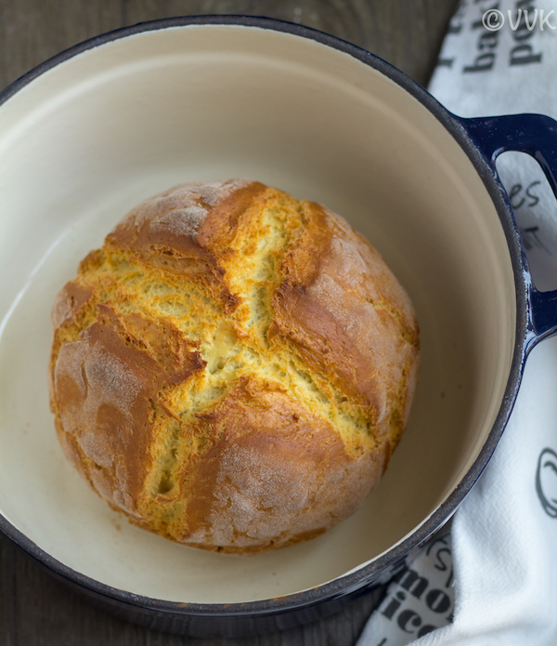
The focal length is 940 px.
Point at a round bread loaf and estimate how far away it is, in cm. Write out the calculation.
Pixel: (231, 366)
Endpoints: (134, 210), (334, 522)
Size in pixels = sqrt((334 - 134)**2 + (522 - 210)**2) = 371 px
True size ~ 17.0 cm
Distance from the camera = focal length * true size / size in pixels = 940 * 17.0 / 371 = 43.1 cm
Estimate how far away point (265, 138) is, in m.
0.53
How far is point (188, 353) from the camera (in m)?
0.42
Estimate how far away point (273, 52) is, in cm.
47.9
